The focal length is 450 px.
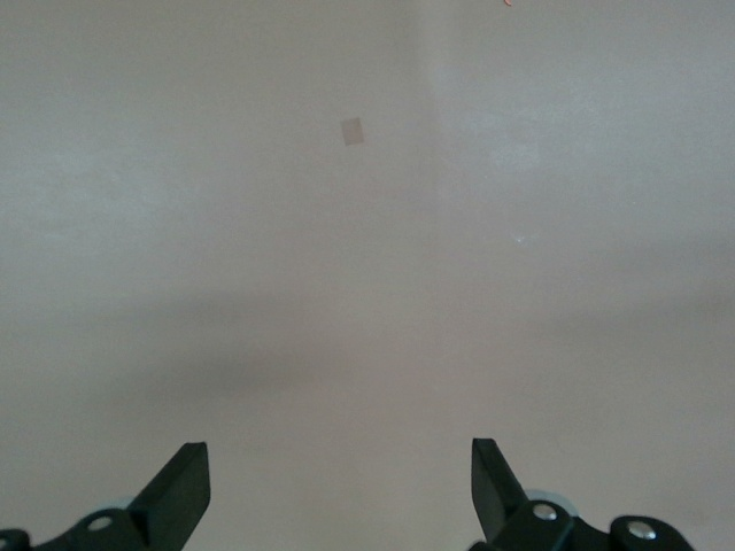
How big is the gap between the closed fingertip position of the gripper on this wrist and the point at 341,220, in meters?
0.410

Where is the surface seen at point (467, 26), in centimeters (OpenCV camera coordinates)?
(11.2, -29.4, 51.2)

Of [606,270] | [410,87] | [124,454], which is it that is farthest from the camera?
[124,454]

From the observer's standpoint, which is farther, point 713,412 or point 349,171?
point 713,412

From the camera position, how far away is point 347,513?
616 millimetres

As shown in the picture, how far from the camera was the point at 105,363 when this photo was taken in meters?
0.576

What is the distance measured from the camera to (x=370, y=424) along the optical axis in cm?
59.4

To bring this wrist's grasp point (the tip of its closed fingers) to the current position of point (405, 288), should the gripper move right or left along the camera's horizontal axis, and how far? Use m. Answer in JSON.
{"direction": "right", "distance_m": 0.054}

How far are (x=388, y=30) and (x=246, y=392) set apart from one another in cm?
48.0

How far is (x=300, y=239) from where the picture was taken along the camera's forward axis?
0.554 m

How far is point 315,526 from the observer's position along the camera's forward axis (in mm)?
619

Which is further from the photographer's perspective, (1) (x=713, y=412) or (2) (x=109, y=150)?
(1) (x=713, y=412)

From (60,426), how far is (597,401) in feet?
2.356

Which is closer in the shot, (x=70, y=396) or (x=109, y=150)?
(x=109, y=150)

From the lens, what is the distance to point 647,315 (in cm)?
56.9

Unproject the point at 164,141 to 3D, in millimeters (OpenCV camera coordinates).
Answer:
(-248, -167, 533)

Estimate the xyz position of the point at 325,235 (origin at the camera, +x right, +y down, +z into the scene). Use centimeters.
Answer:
(-5.6, -5.5, 55.3)

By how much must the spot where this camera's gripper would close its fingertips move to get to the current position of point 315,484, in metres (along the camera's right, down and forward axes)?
(-0.066, 0.218, 0.444)

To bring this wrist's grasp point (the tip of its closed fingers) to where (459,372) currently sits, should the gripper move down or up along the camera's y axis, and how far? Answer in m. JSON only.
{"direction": "down", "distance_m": 0.058}

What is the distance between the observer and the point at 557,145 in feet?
1.755

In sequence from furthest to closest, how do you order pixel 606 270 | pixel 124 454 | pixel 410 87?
1. pixel 124 454
2. pixel 606 270
3. pixel 410 87

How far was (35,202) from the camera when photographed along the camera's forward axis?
1.777 ft

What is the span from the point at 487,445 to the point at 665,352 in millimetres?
562

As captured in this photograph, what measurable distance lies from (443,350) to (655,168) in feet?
1.125

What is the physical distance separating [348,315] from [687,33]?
51.9cm

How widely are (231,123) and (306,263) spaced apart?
18.9 centimetres

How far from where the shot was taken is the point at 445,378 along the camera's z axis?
58.4 cm
